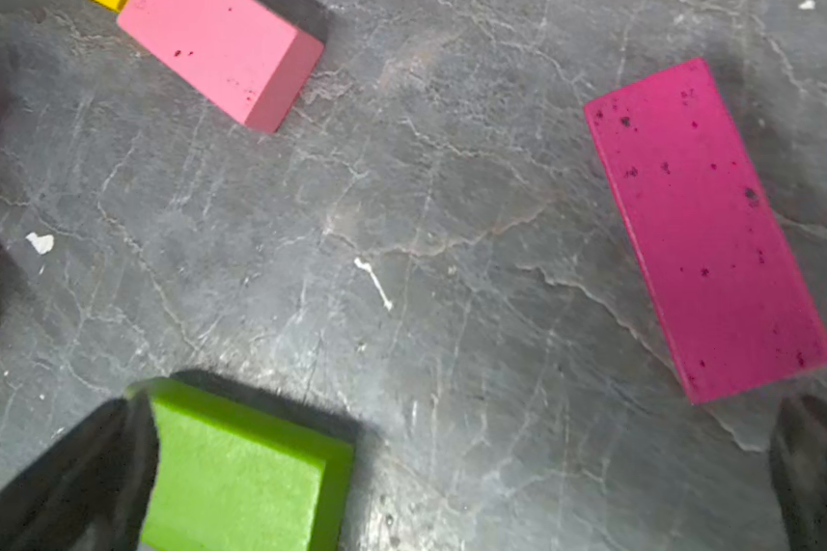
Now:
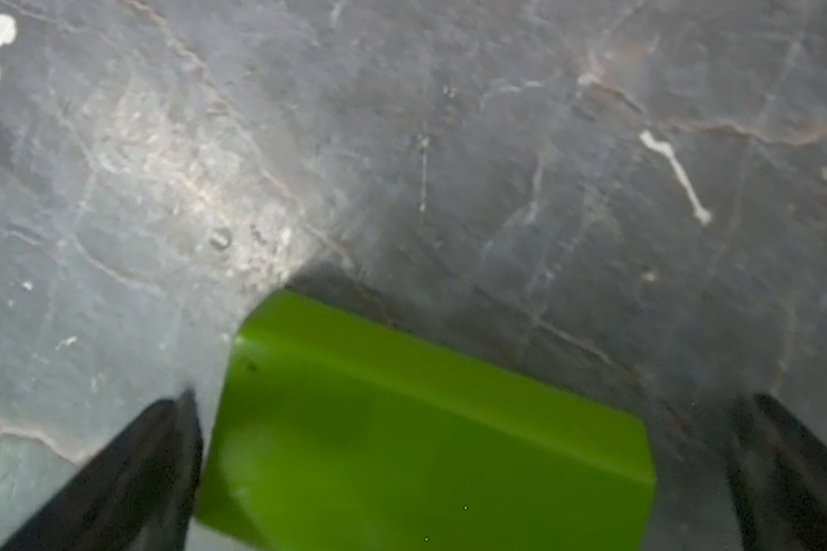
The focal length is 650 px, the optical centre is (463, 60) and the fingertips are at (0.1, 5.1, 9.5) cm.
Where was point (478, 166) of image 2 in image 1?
[273, 291]
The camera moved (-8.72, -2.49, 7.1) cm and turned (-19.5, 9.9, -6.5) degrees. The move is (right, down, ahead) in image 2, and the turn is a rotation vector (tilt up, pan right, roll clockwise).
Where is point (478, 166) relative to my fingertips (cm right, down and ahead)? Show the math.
Same point in image 1: (273, 291)
Lens distortion: small
Without the rotation = (273, 291) rotated by (19.5, -9.9, 6.5) degrees = (144, 39)
Disparity in x = 144 - 478 = -334 px
Pixels from centre = 144 - 463 = -319 px
Depth = (focal length * move right - pixels from centre * move ahead) / disparity = (650 * (-8.72) - (-319) * 7.1) / (-334) = (-5668 - (-2264.9)) / (-334) = -3403.1 / (-334) = 10.2 cm
Right of the camera = (x - centre x) * depth / focal length = (478 - 463) * 10.2 / 650 = 0.2 cm
Down from the camera = (y - centre y) * depth / focal length = (166 - 60) * 10.2 / 650 = 1.7 cm
Offset = (right, down, depth) - fingertips = (0.2, 1.7, 10.2) - (0.1, 5.1, 9.5) = (0.1, -3.4, 0.7) cm
Between the fingers? no
